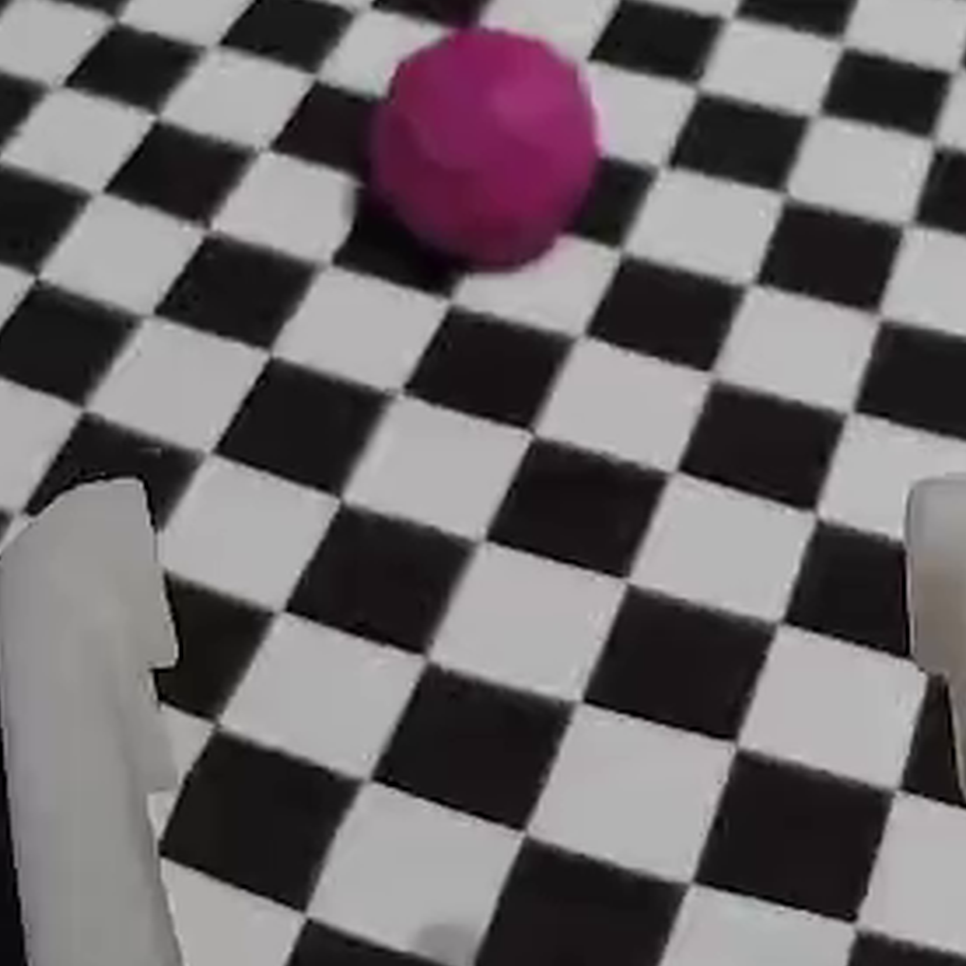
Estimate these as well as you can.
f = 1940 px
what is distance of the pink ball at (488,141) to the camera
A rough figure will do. Around 11 in.
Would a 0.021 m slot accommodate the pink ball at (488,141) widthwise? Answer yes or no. no
